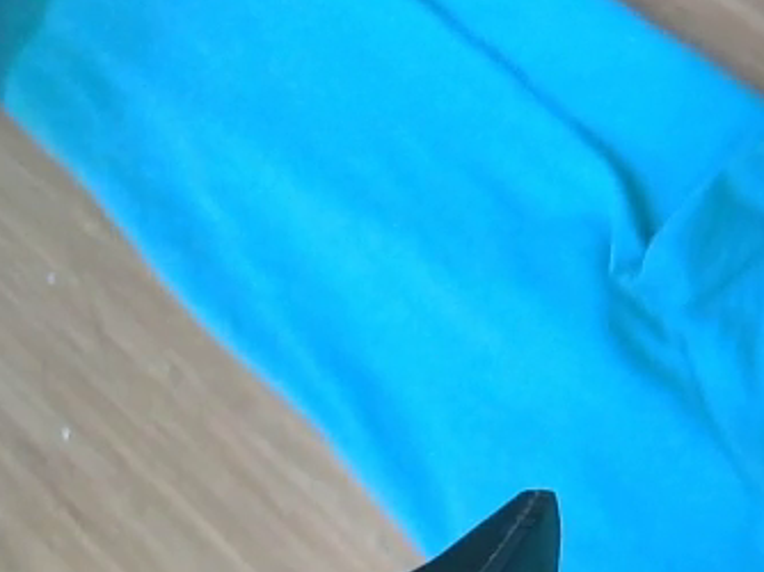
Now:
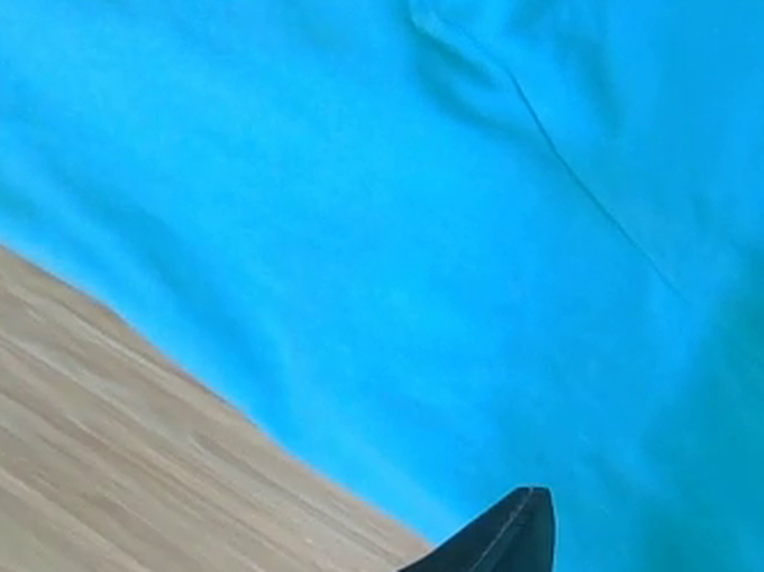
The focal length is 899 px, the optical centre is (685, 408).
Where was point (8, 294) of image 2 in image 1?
[242, 397]
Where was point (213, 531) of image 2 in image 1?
out of view
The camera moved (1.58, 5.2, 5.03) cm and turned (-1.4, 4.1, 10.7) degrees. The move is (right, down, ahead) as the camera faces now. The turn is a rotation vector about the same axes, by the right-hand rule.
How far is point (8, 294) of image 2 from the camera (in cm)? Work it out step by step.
In image 1: (242, 397)
Lens distortion: too large to triangulate
Depth by eye ≈ 25.2 cm
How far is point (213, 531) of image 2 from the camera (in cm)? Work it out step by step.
In image 1: out of view, so can't triangulate
Depth by eye ≈ 24.5 cm
